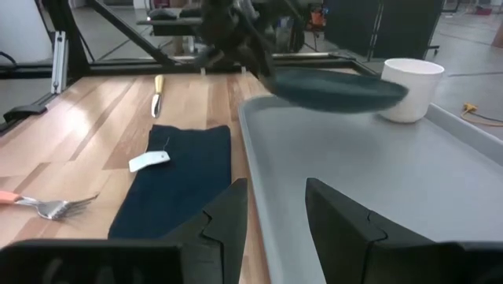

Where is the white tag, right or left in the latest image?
left
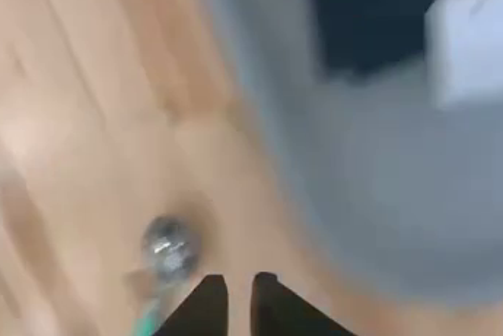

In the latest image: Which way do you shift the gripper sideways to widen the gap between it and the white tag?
left
